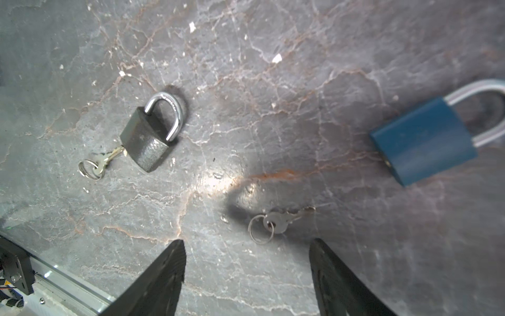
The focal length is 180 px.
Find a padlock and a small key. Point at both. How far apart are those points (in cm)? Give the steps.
Padlock: at (146, 138), depth ≈ 11.2 cm
Small key: at (276, 218), depth ≈ 10.4 cm
Difference in the image plane ≈ 9.3 cm
Depth difference = 11.2 − 10.4 = 0.8 cm
Total distance = √(difference in the image plane² + depth difference²) = √(9.3² + 0.8²) = 9.3 cm
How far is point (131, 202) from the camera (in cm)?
15.0
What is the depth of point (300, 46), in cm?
8.3
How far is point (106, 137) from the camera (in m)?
0.145
